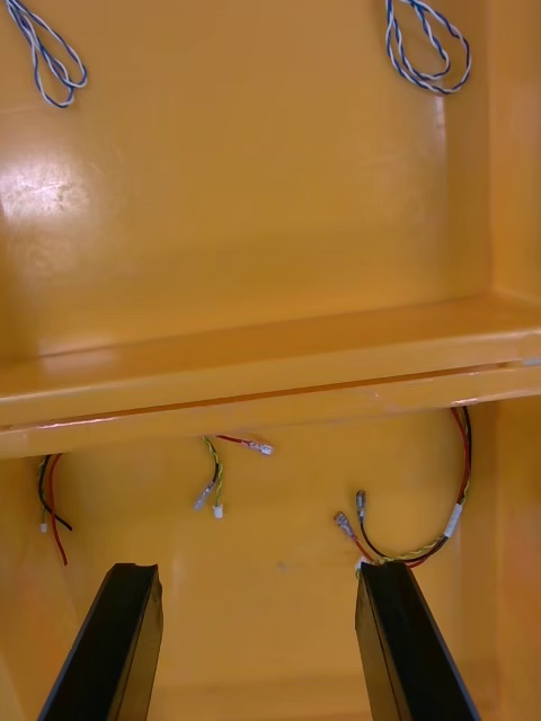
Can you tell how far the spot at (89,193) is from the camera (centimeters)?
24.3 cm.
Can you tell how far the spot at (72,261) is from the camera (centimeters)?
25.3 cm.
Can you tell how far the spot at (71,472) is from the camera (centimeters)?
28.7 cm.
